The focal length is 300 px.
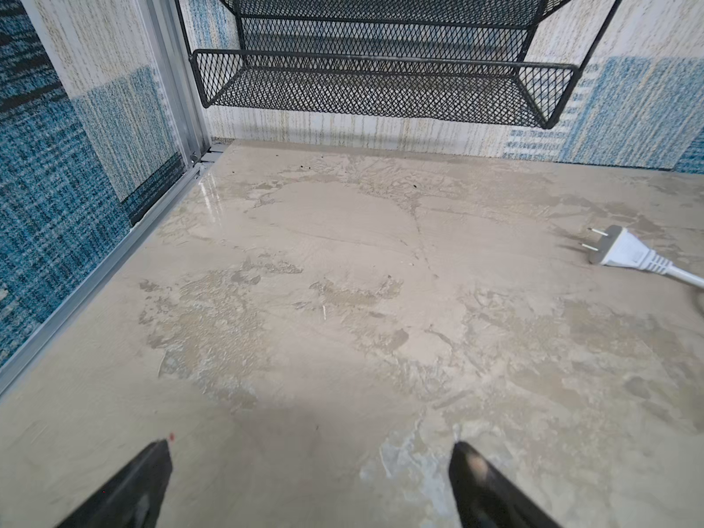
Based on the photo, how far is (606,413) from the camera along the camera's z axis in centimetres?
19.4

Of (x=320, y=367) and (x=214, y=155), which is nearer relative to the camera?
(x=320, y=367)

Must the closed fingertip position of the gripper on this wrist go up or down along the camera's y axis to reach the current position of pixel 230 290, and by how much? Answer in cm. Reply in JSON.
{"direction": "up", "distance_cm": 2.8}

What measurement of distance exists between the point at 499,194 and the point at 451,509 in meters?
0.29

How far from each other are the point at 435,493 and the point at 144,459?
0.14 metres

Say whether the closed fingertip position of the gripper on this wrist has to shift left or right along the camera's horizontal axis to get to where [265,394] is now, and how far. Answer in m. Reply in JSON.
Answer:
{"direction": "left", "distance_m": 0.039}

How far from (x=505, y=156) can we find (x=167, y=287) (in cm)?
43.1

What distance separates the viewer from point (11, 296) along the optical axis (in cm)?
21.3

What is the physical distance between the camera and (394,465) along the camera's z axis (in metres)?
0.16

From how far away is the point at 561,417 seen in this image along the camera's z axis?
0.19 metres

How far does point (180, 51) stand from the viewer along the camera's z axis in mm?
341

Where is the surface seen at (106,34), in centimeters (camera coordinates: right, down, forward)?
(-25.7, -22.5, 26.9)

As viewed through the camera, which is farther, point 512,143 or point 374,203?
point 512,143

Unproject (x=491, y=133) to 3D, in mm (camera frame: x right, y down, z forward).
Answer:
(176, -158, 408)

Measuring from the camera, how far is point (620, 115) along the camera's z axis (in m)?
0.39

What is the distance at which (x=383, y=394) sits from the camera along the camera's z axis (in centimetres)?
18.6

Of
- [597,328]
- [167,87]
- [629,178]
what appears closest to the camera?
[597,328]

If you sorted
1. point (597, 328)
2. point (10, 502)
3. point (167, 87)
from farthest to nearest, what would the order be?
point (167, 87)
point (597, 328)
point (10, 502)

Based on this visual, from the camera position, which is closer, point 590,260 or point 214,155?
point 590,260

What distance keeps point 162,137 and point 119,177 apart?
96 mm

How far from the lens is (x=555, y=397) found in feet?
0.65

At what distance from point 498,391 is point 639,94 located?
386 mm

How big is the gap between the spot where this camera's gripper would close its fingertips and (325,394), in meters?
0.09

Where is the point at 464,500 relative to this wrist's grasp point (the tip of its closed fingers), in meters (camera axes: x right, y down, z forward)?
(0.045, 0.013, -0.005)

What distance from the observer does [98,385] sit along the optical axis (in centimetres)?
16.8

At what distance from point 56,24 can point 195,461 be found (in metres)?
0.35

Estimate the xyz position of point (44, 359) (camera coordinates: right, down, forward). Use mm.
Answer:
(-209, 61, 174)
